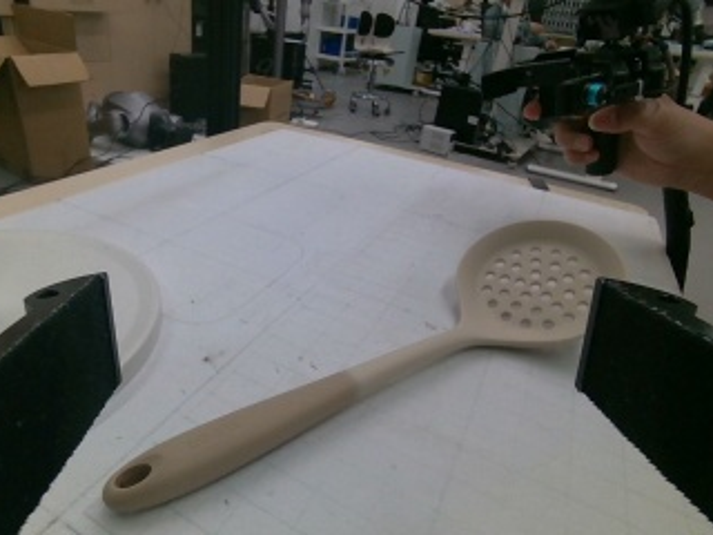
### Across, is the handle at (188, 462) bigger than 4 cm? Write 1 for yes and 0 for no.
0

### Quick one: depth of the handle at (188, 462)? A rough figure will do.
20 cm

